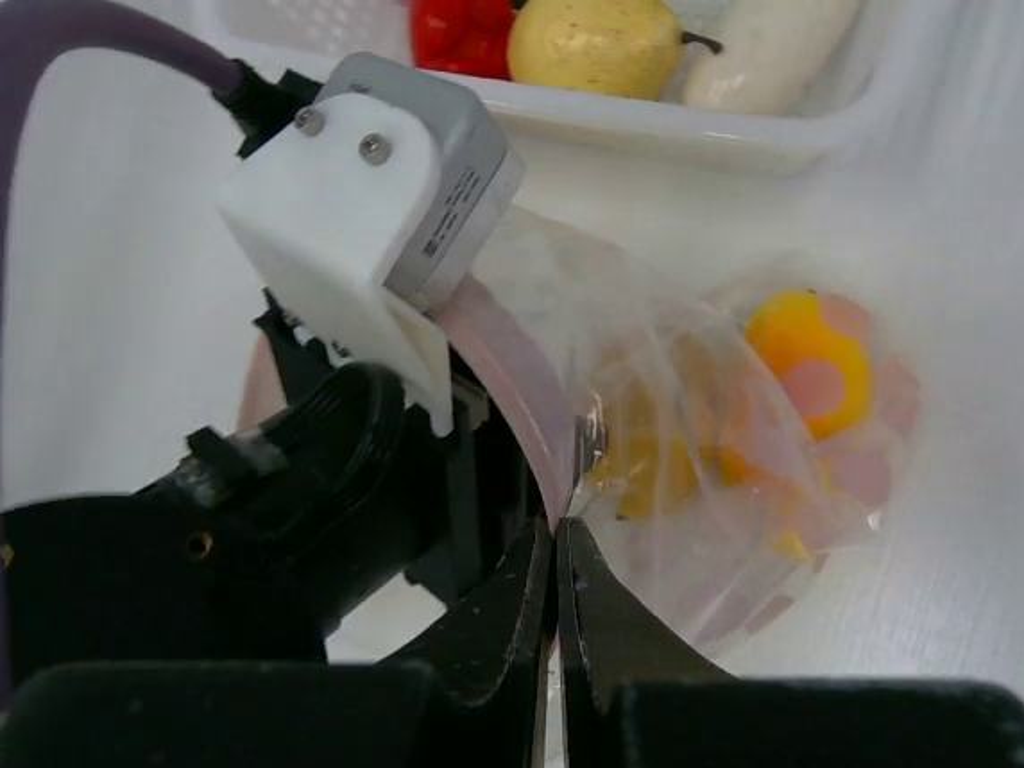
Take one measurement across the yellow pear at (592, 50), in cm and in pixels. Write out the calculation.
True size ≈ 8.5 cm
Edges: (509, 50), (682, 50)
Size in pixels = 682 − 509 = 173 px
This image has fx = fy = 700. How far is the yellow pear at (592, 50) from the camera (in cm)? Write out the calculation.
Distance = focal length × true size / size in pixels = 700 × 8.5 / 173 = 34.4 cm
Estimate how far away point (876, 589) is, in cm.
32.9
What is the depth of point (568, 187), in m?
0.398
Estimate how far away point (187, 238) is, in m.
0.467
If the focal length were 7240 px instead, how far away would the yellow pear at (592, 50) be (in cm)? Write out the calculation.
Distance = focal length × true size / size in pixels = 7240 × 8.5 / 173 = 355.7 cm
